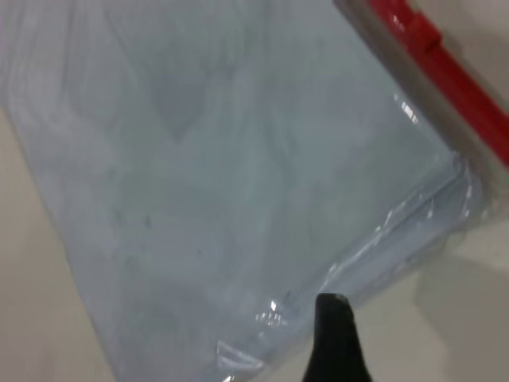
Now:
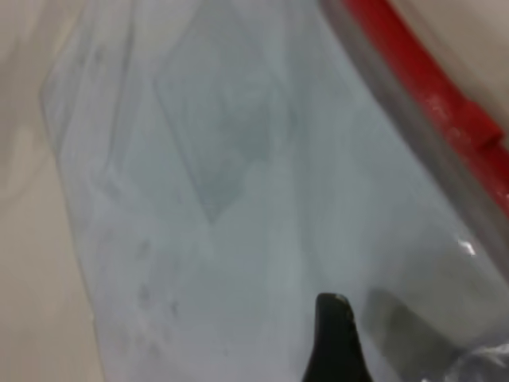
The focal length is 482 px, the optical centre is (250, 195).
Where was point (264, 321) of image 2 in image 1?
[229, 222]
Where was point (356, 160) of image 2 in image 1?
[299, 78]
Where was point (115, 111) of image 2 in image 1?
[62, 53]
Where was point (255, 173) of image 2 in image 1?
[211, 98]
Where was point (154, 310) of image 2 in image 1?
[125, 231]
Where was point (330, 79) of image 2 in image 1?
[272, 11]
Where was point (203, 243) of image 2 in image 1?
[168, 166]
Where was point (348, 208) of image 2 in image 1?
[295, 118]
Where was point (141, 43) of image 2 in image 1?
out of view
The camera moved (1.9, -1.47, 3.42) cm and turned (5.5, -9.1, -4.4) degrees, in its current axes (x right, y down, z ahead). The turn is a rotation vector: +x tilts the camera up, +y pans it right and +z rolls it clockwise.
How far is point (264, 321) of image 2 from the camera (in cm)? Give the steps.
In image 1: (229, 222)
Lens distortion: small
Corrected for the turn = (229, 222) rotated by (-5.5, 9.1, 4.4) degrees = (302, 270)
Shift in y = 270 − 321 = -51 px
Pixels from centre = 270 − 195 = 75 px
Depth = (focal length × move down − pixels from centre × move ahead) / shift = (482 × (-1.47) − 75 × 3.42) / (-51) = (-708.54 − 256.5) / (-51) = -965.04 / (-51) = 18.9 cm
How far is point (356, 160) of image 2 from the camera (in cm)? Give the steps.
In image 1: (299, 78)
Lens distortion: small
Corrected for the turn = (299, 78) rotated by (-5.5, 9.1, 4.4) degrees = (384, 130)
Shift in y = 130 − 160 = -30 px
Pixels from centre = 130 − 195 = -65 px
Depth = (focal length × move down − pixels from centre × move ahead) / shift = (482 × (-1.47) − (-65) × 3.42) / (-30) = (-708.54 − (-222.3)) / (-30) = -486.24 / (-30) = 16.2 cm
